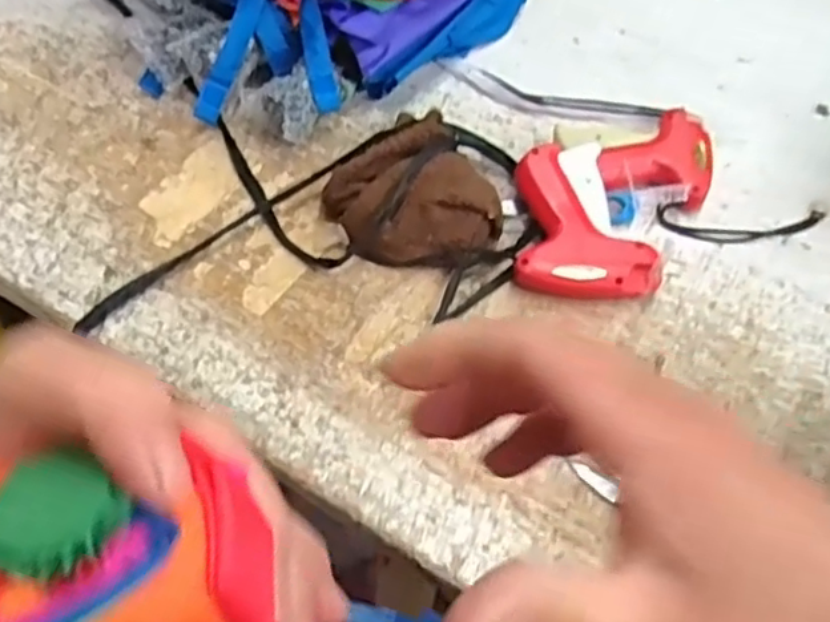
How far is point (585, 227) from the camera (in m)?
0.59
